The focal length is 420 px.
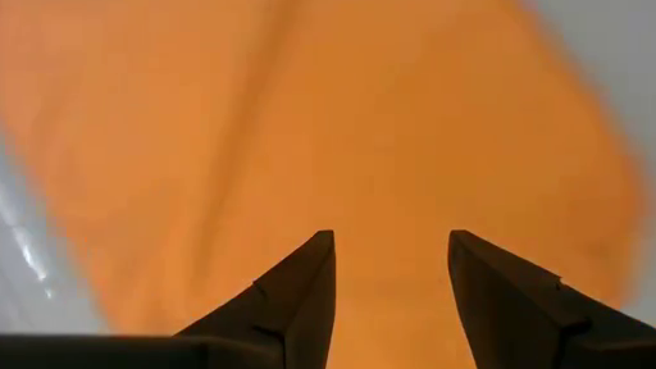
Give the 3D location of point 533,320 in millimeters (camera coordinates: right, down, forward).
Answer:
(33, 22, 64)

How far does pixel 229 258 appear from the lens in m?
0.235

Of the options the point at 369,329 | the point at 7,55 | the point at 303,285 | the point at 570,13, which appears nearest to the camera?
the point at 303,285

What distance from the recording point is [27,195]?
27.3 centimetres

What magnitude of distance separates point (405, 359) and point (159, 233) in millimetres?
154

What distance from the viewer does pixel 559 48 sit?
176mm

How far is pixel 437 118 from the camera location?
194 millimetres

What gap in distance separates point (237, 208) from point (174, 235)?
1.72 inches

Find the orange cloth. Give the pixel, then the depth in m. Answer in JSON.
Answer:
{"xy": [276, 117], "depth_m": 0.217}

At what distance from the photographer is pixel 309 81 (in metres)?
0.210

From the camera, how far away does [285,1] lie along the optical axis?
210 millimetres

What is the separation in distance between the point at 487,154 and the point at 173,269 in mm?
184

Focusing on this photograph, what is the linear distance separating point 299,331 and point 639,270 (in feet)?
0.601

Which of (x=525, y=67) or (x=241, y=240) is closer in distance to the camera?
(x=525, y=67)

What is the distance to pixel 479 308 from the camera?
86 millimetres

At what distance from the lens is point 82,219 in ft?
0.860

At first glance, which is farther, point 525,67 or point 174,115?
point 174,115

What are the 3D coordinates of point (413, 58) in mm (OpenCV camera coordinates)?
(41, -60, 194)
